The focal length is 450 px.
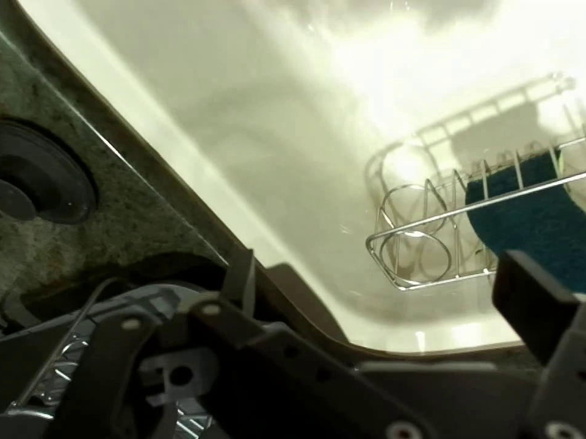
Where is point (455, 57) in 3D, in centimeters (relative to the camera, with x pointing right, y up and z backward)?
(14.3, 14.3, -39.6)

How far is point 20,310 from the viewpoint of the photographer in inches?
18.65

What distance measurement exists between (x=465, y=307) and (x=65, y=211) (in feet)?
1.019

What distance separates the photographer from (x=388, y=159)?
471 mm

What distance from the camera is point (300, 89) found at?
42.5cm

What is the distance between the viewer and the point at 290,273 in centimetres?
35.5

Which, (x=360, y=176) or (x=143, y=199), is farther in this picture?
(x=360, y=176)

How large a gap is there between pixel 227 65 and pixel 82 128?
0.447ft

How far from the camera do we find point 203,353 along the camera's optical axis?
111 millimetres

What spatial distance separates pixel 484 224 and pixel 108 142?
0.937ft

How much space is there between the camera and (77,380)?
0.089 meters

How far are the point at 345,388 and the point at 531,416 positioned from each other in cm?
3.0

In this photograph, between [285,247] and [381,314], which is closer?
[285,247]

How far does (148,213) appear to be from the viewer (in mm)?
304

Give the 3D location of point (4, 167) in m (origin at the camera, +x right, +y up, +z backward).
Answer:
(-0.182, 0.033, -0.280)

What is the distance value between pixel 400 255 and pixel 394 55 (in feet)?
0.599

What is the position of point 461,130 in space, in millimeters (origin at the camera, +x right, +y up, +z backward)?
(165, 88, -440)

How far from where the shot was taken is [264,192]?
349mm

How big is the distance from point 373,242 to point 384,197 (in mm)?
100

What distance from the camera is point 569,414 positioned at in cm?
7.3

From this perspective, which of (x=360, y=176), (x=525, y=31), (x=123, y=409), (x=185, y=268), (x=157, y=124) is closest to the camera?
(x=123, y=409)

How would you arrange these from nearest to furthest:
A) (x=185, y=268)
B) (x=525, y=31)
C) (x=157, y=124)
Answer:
(x=157, y=124) < (x=185, y=268) < (x=525, y=31)

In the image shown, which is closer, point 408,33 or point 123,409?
point 123,409
